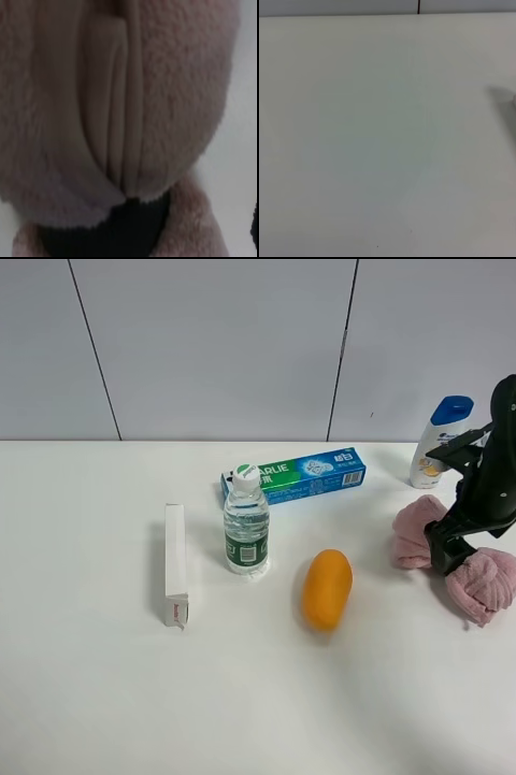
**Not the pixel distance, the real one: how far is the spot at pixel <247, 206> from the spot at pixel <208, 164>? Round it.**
4 cm

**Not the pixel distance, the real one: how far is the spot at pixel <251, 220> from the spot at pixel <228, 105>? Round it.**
8 cm

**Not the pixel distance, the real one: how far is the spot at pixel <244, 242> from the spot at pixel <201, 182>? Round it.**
5 cm

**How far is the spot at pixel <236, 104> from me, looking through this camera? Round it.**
17 cm

